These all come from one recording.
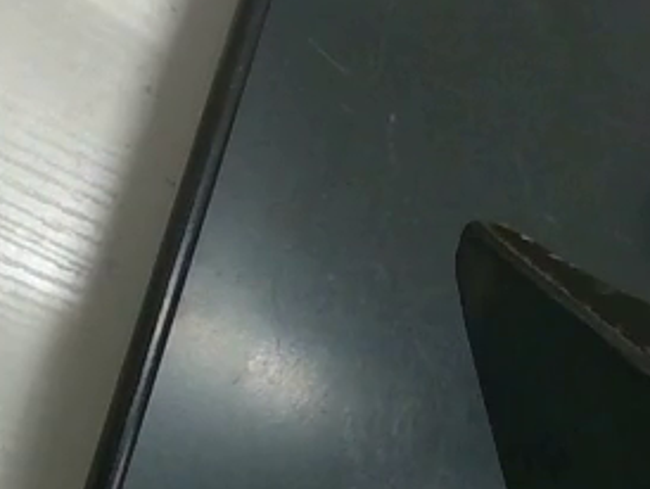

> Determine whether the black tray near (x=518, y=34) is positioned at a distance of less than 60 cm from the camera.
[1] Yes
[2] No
1
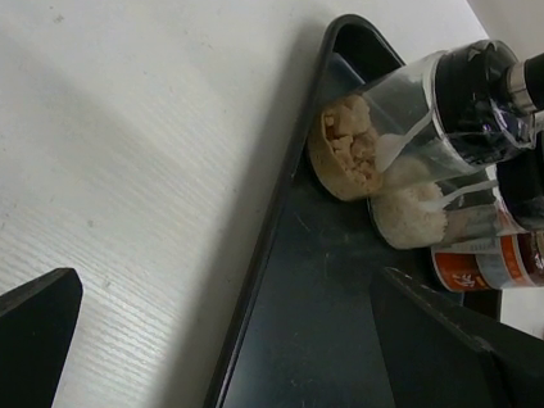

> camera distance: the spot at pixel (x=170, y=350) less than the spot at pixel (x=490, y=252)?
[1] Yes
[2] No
1
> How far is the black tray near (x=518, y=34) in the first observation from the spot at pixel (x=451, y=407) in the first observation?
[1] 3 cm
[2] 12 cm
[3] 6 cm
2
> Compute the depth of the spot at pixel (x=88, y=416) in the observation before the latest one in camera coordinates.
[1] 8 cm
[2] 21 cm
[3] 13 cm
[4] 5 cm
2
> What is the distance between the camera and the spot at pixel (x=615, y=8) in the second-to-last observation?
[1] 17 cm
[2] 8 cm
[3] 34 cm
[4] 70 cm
3
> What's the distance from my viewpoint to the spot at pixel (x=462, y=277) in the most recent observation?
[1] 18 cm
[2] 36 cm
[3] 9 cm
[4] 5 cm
2
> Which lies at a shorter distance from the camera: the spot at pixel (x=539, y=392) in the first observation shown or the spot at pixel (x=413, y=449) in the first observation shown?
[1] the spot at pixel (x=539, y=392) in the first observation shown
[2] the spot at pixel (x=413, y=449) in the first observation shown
1
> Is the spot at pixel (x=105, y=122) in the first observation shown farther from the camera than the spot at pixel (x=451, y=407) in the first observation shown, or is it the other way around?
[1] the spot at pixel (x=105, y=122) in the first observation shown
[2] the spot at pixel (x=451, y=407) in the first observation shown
2
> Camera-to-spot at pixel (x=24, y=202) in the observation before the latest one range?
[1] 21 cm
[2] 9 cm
1
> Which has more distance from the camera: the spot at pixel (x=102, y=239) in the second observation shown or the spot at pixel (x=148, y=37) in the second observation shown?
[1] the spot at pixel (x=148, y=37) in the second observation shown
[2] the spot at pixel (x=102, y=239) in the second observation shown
1
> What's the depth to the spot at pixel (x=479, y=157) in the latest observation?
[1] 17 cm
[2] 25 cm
2
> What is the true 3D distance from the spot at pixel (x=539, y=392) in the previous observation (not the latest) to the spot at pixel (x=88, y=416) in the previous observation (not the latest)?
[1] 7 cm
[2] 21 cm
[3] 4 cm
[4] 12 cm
4
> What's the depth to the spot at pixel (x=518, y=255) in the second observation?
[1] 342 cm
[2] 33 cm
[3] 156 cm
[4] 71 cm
2
